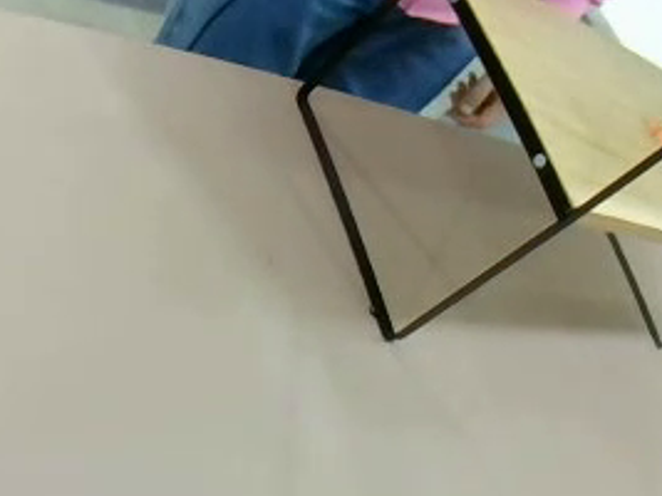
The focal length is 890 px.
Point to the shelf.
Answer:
[623, 132]

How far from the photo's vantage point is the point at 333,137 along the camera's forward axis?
2.650 ft

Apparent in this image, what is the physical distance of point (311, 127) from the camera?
805 mm

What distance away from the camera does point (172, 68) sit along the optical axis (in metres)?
0.732

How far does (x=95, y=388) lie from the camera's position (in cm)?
50.6
